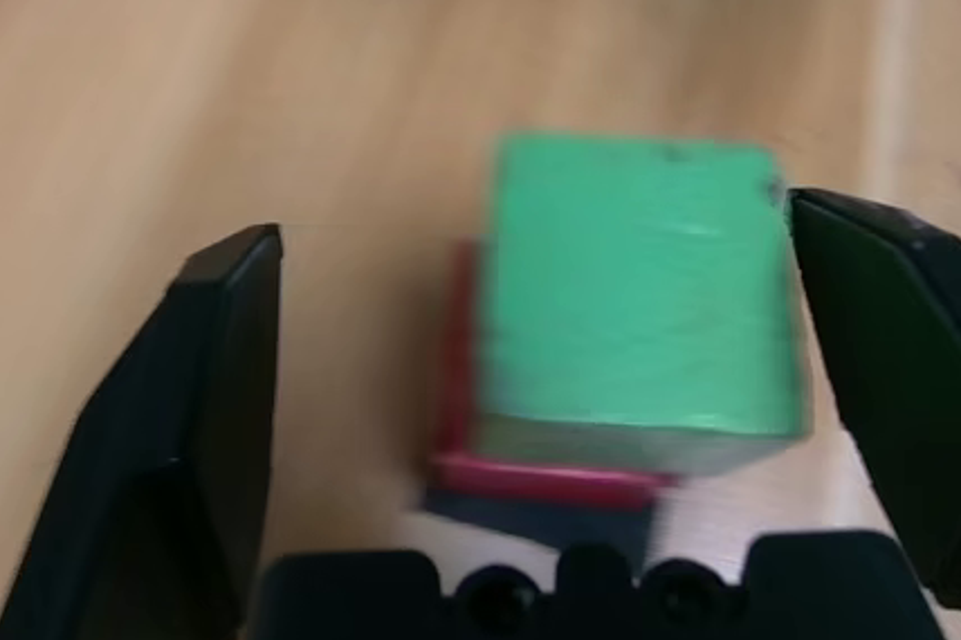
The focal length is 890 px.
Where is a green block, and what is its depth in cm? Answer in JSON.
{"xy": [638, 349], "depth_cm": 11.3}
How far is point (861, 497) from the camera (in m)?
0.18
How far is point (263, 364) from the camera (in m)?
0.11
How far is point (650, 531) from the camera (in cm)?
17.7
